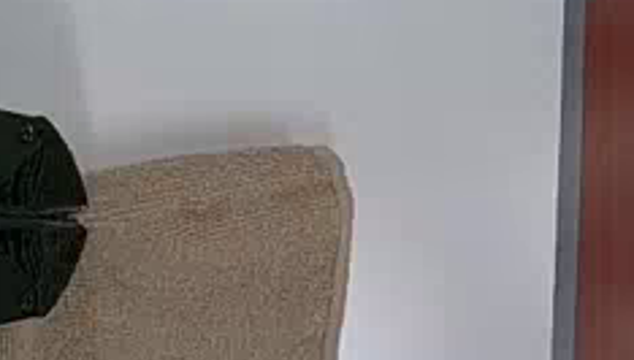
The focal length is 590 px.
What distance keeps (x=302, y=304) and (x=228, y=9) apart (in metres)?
0.139

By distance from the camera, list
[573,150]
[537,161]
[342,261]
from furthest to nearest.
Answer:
[573,150] > [537,161] > [342,261]

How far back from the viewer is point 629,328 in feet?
8.352

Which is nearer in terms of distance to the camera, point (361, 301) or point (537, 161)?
point (361, 301)

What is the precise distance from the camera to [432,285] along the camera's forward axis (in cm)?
36.0

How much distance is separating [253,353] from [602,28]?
85.46 inches

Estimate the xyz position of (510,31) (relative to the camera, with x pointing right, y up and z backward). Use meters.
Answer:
(0.119, 0.092, -0.378)

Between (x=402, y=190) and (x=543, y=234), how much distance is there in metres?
0.149

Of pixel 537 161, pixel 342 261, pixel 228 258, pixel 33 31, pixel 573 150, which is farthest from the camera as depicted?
pixel 573 150

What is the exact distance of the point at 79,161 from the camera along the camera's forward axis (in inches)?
8.77

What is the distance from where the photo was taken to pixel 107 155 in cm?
22.8

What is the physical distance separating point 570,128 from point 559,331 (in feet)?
2.420

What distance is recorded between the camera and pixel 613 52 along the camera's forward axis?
216.3 cm

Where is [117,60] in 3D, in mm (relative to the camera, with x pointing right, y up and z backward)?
(-78, 46, -227)

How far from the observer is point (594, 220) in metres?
2.229

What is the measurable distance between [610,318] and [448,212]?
7.889 feet

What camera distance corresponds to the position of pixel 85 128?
0.221 meters

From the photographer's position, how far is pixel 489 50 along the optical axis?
36.7cm

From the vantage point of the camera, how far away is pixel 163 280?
0.231 metres

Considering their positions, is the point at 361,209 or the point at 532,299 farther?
the point at 532,299

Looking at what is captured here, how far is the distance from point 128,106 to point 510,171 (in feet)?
0.856

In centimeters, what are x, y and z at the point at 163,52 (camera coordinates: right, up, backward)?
(-6.2, 5.1, -23.8)

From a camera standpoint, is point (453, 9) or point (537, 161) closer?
point (453, 9)
